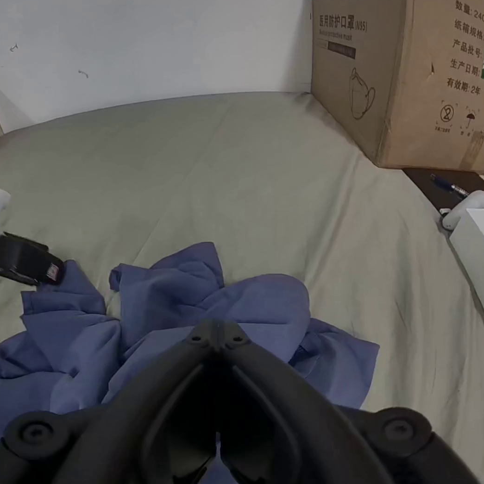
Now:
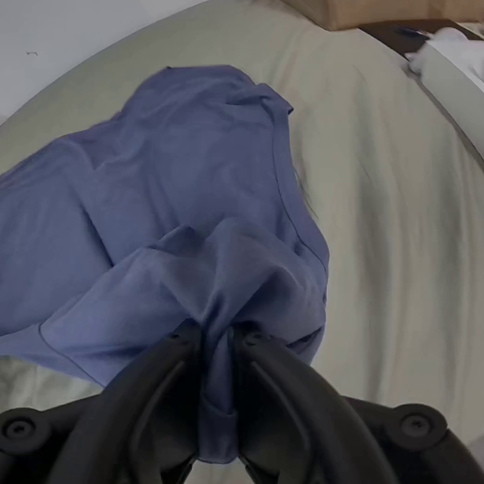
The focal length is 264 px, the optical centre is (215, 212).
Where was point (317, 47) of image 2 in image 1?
[367, 183]
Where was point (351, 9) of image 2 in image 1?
[401, 152]
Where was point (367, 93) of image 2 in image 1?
[408, 244]
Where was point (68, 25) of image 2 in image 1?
[126, 62]
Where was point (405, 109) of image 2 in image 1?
[435, 265]
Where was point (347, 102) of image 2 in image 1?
[392, 249]
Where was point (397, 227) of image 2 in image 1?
[419, 369]
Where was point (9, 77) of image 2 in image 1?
[50, 85]
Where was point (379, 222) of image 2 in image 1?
[407, 364]
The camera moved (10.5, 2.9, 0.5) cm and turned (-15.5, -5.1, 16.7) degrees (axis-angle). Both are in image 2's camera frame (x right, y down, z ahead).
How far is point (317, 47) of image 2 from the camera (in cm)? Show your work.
Match in image 1: (367, 183)
Lens distortion: too large to triangulate
Depth by eye ≈ 36.5 cm
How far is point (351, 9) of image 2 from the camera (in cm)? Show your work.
Match in image 1: (401, 152)
Lens distortion: too large to triangulate
Depth by eye ≈ 35.3 cm
